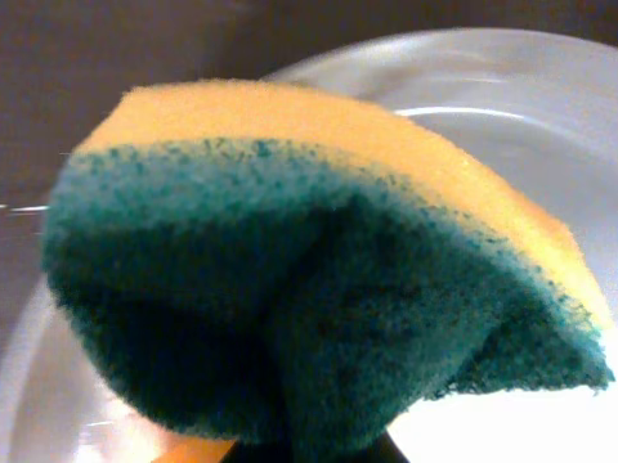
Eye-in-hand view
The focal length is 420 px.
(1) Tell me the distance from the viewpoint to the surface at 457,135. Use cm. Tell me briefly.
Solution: The surface at 457,135 has a depth from the camera of 9.4 cm.
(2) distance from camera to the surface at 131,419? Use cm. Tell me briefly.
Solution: The estimated depth of the surface at 131,419 from the camera is 9.9 cm.
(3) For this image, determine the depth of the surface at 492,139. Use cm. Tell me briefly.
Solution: In this image, the depth of the surface at 492,139 is roughly 9.5 cm.
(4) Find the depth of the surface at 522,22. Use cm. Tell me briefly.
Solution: Seen from the camera, the surface at 522,22 lies at a depth of 9.2 cm.
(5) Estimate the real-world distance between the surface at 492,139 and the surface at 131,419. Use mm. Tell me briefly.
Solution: The 3D distance between the surface at 492,139 and the surface at 131,419 comes to 107 mm.
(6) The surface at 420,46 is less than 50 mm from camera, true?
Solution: no
